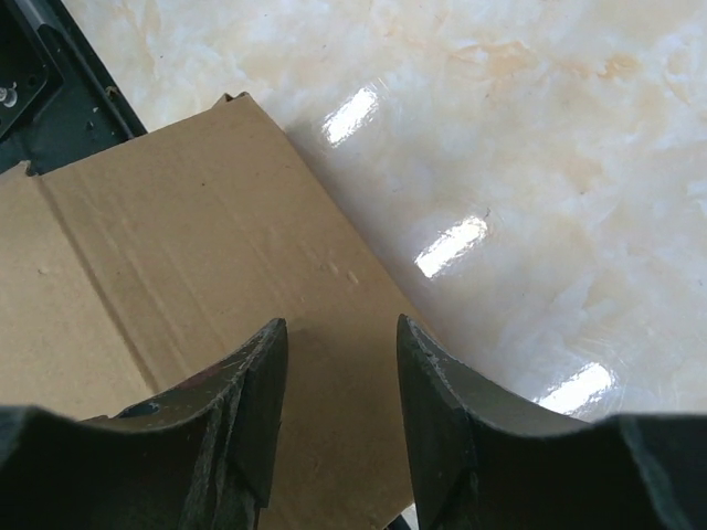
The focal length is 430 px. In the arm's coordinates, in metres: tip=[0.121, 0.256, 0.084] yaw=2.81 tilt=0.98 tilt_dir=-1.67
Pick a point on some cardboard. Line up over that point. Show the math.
Cardboard: at (150, 253)
Spot straight below the gripper: (346, 326)
Error right in the picture ≈ -0.063 m
Error up in the picture ≈ 0.025 m
Picture right, in the arm's axes = (cos(yaw), sin(yaw)) = (cos(2.81), sin(2.81)) = (-0.946, 0.326)
Picture up, in the arm's axes = (-sin(yaw), cos(yaw)) = (-0.326, -0.946)
Move = error right × picture right + error up × picture up = -0.063 × (-0.946, 0.326) + 0.025 × (-0.326, -0.946) = (0.051, -0.044) m
Goal = tip + move = (0.121, 0.256) + (0.051, -0.044) = (0.172, 0.212) m
Length of the move = √(0.051² + (-0.044)²) = 0.067 m
Lined up before the move (within 0.02 m)? 0.067 ≥ 0.02, so no
